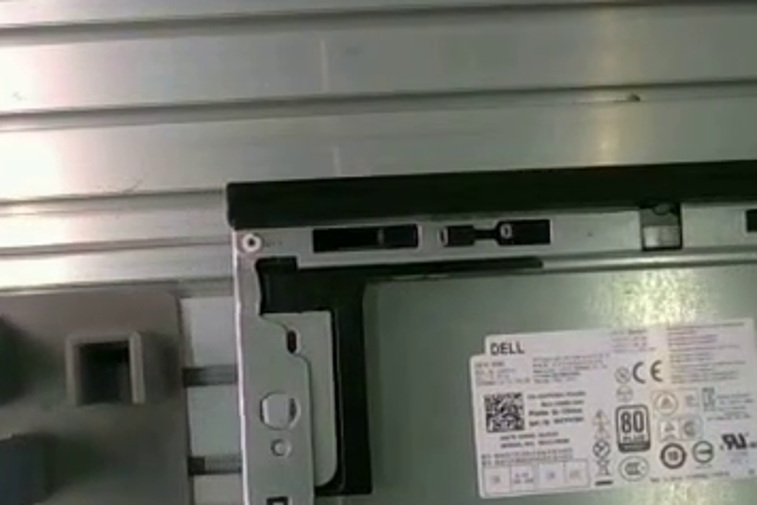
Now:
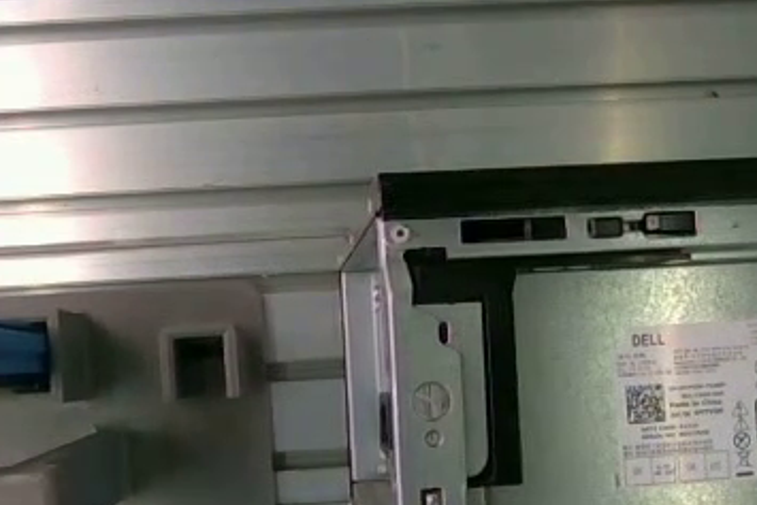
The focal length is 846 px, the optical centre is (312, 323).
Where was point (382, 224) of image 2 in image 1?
[235, 233]
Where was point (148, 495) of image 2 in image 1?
[63, 499]
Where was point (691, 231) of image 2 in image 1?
[546, 239]
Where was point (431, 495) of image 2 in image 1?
[278, 504]
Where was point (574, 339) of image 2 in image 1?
[432, 348]
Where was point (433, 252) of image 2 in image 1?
[284, 261]
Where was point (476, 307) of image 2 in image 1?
[325, 316]
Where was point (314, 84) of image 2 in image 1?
[232, 89]
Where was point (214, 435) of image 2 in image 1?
[129, 440]
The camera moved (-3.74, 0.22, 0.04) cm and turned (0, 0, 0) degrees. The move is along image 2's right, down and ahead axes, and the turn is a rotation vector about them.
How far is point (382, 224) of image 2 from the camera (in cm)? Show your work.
Match in image 1: (235, 233)
Lens distortion: small
Corrected for the turn = (235, 233) rotated by (0, 0, 0) degrees = (235, 233)
Disparity in x = 235 - 382 = -147 px
Pixels from centre = 235 - 312 = -77 px
Depth = (focal length * move right - pixels from centre * move ahead) / disparity = (846 * (-3.74) - (-77) * 0.04) / (-147) = (-3164.04 - (-3.08)) / (-147) = -3160.96 / (-147) = 21.5 cm
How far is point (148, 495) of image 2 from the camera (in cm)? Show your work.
Match in image 1: (63, 499)
Lens distortion: small
Corrected for the turn = (63, 499) rotated by (0, 0, 0) degrees = (63, 499)
Disparity in x = 63 - 148 = -85 px
Pixels from centre = 63 - 312 = -249 px
Depth = (focal length * move right - pixels from centre * move ahead) / disparity = (846 * (-3.74) - (-249) * 0.04) / (-85) = (-3164.04 - (-9.96)) / (-85) = -3154.08 / (-85) = 37.1 cm
